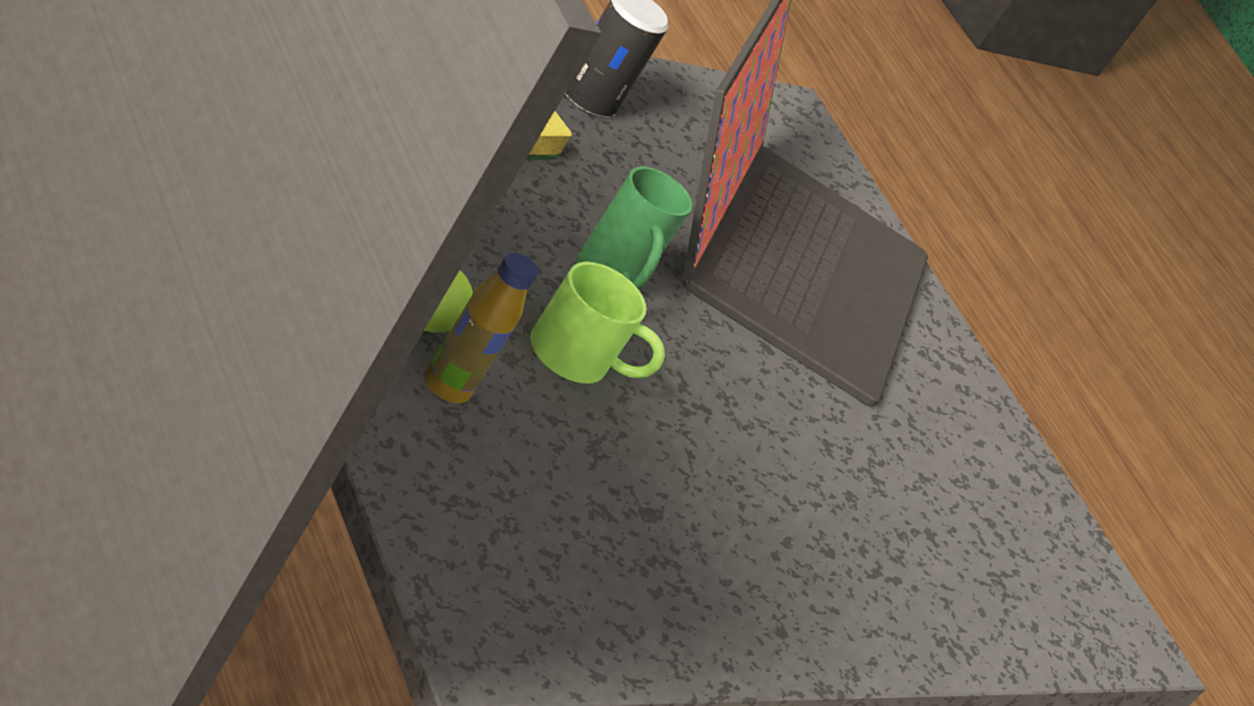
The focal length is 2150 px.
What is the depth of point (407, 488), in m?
1.683
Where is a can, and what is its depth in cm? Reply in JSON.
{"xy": [617, 55], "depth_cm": 220.0}
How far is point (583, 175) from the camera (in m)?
2.154
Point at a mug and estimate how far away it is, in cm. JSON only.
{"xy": [638, 225], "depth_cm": 197.1}
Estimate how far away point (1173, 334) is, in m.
4.484
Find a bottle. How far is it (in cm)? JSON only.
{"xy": [481, 331], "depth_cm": 174.1}
